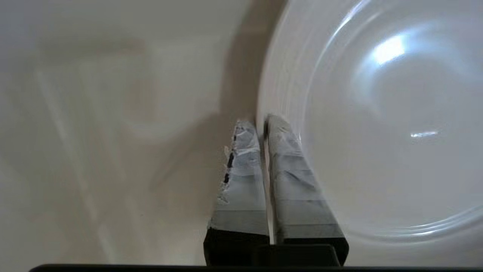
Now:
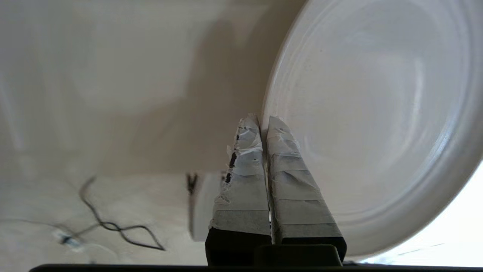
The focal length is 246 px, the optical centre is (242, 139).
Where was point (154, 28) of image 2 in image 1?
[139, 148]
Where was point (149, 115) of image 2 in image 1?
[152, 224]
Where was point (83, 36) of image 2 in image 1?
[78, 166]
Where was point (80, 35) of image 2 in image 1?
[75, 166]
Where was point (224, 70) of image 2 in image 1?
[217, 174]
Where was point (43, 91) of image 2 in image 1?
[55, 217]
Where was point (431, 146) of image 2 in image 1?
out of view
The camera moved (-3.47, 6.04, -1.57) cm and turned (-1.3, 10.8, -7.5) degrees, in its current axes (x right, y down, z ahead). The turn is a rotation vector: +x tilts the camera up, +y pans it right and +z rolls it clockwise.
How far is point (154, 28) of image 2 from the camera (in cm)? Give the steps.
In image 1: (139, 148)
Lens distortion: small
Without the rotation = (139, 148) rotated by (1.3, -10.8, 7.5) degrees = (79, 125)
Disparity in y = 125 − 28 = 97 px
Pixels from centre = 125 − 139 = -14 px
Depth = (focal length × move down − pixels from centre × move ahead) ÷ disparity = (246 × 6.04 − (-14) × (-1.57)) ÷ 97 = (1485.84 − 21.98) ÷ 97 = 1463.86 ÷ 97 = 15.1 cm
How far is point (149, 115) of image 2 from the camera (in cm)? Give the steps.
In image 1: (152, 224)
Lens distortion: small
Without the rotation = (152, 224) rotated by (1.3, -10.8, 7.5) degrees = (84, 209)
Disparity in y = 209 − 115 = 94 px
Pixels from centre = 209 − 139 = 70 px
Depth = (focal length × move down − pixels from centre × move ahead) ÷ disparity = (246 × 6.04 − 70 × (-1.57)) ÷ 94 = (1485.84 − (-109.9)) ÷ 94 = 1595.74 ÷ 94 = 17.0 cm
